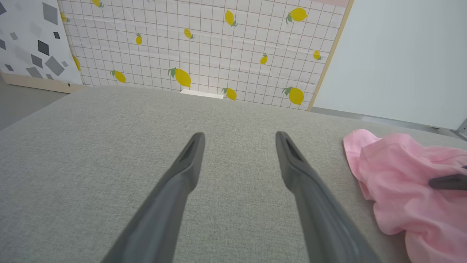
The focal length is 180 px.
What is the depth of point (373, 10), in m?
0.774
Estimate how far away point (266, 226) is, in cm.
17.4
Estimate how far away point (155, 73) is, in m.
0.878
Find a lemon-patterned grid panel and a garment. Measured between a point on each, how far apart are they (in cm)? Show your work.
Lemon-patterned grid panel: at (204, 43), depth ≈ 78.4 cm
Garment: at (394, 183), depth ≈ 18.4 cm
Difference across the image ≈ 51.8 cm
Depth difference = 78.4 - 18.4 = 60.0 cm
Total distance = sqrt(difference across the image^2 + depth difference^2) = sqrt(51.8^2 + 60.0^2) = 79.3 cm
